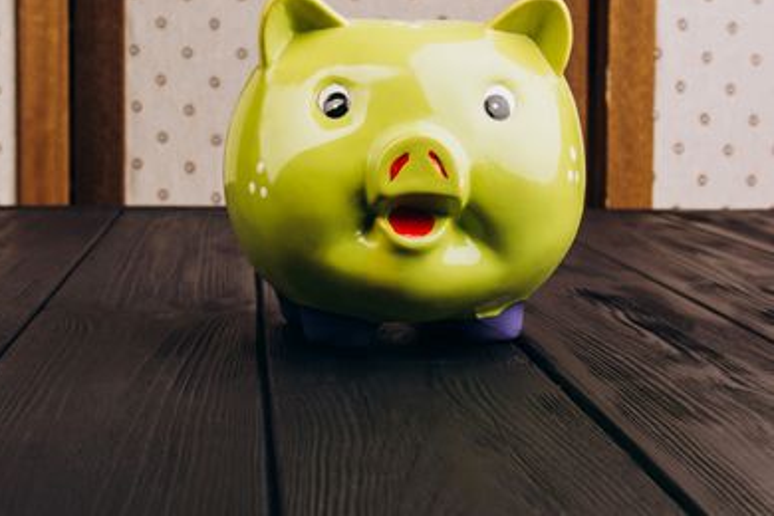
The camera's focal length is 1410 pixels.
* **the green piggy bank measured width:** 13.2cm
